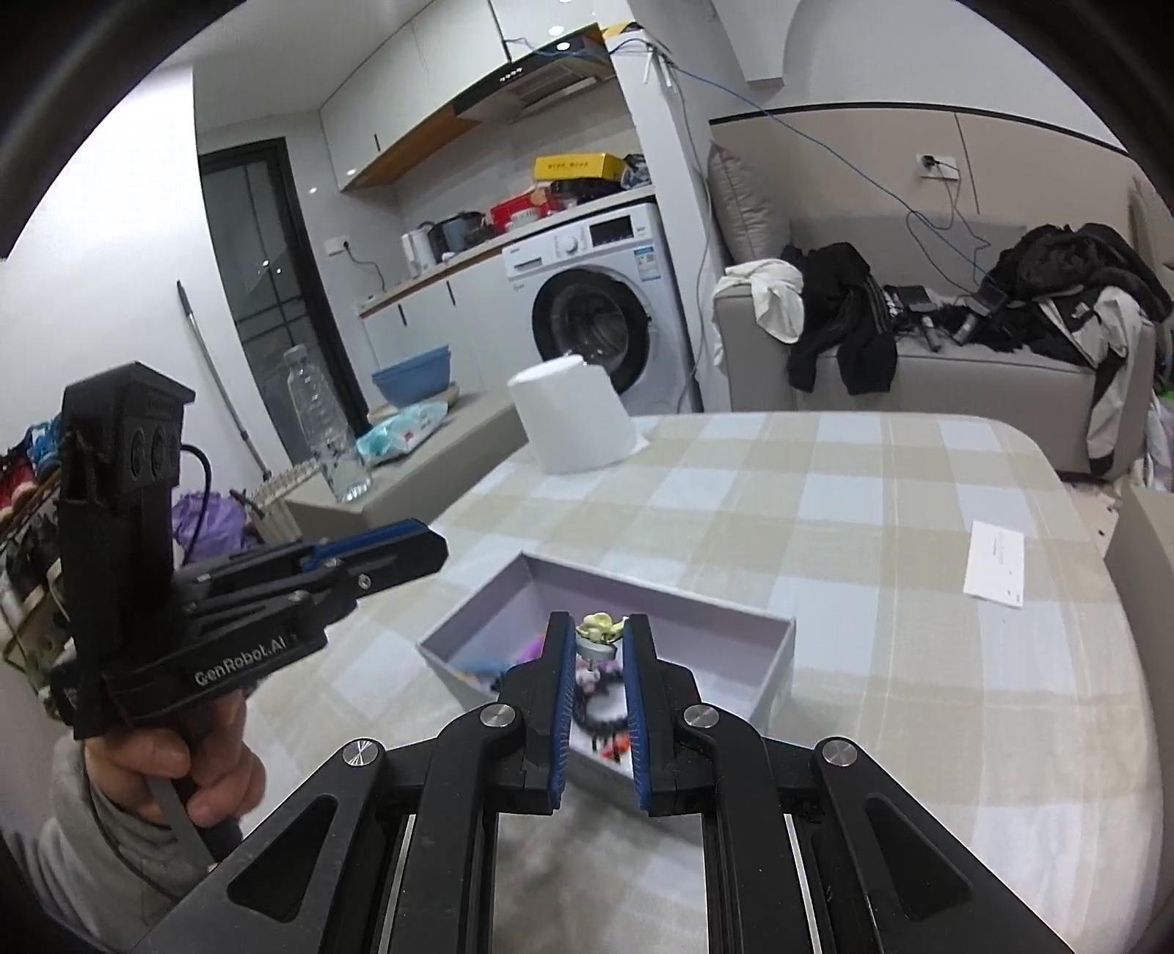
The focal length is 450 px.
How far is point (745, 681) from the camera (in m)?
0.23
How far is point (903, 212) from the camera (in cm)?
109.2
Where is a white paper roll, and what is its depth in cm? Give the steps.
Position in the image: (577, 422)
Endpoints: (527, 436), (616, 394)
Size in the image = √((616 - 527)² + (436 - 394)²) = 98 px
Real size ≈ 11.8 cm
Depth = focal length × real size / size in the image = 450 × 11.8 / 98 = 54.2 cm
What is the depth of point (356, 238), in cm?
190.3
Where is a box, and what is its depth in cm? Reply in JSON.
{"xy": [569, 164], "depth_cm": 123.7}
